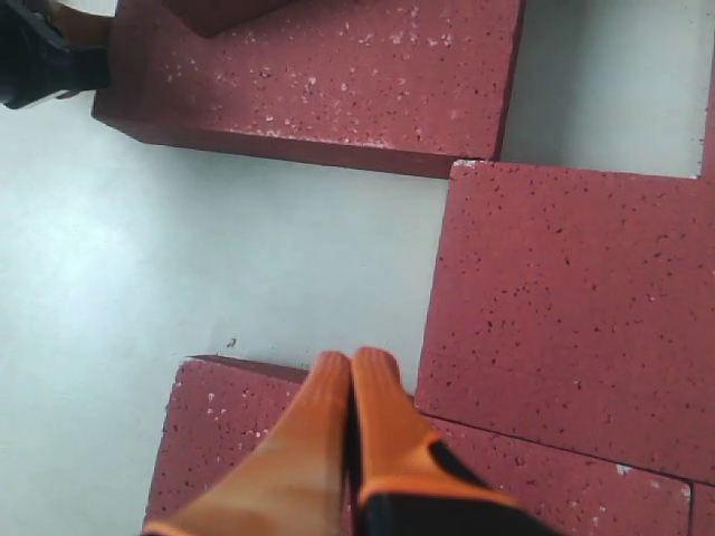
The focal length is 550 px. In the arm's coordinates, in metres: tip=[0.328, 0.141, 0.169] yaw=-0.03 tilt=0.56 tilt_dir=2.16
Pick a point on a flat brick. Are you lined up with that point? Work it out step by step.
Flat brick: pixel (570, 303)
Going straight down, the gripper lands at: (453, 342)
Gap right in the image ≈ 0.049 m
Gap up in the image ≈ 0.018 m
Image right, in the arm's axes = (cos(yaw), sin(yaw)) = (cos(-0.03), sin(-0.03)) = (1.000, -0.030)
Image up, in the arm's axes = (-sin(yaw), cos(yaw)) = (0.030, 1.000)
Move = gap right × image right + gap up × image up = 0.049 × (1.000, -0.030) + 0.018 × (0.030, 1.000) = (0.050, 0.017) m
Target = tip + move = (0.328, 0.141) + (0.050, 0.017) = (0.378, 0.158) m
Length of the move = √(0.050² + 0.017²) = 0.053 m
Lined up (within 0.02 m)? 0.053 ≥ 0.02, so no
